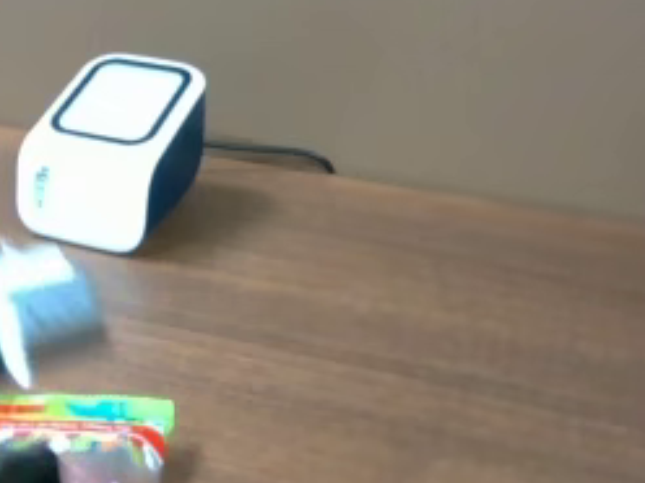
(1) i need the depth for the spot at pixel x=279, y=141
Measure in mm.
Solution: 638 millimetres.
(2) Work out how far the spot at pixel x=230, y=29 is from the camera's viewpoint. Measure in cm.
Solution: 60.2 centimetres.
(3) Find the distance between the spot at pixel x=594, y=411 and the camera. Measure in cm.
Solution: 41.3 centimetres.
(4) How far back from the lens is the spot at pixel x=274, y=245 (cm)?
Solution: 53.1 centimetres.
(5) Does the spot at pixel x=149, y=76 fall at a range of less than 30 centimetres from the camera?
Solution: No.
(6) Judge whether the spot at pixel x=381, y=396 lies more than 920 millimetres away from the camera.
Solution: No.
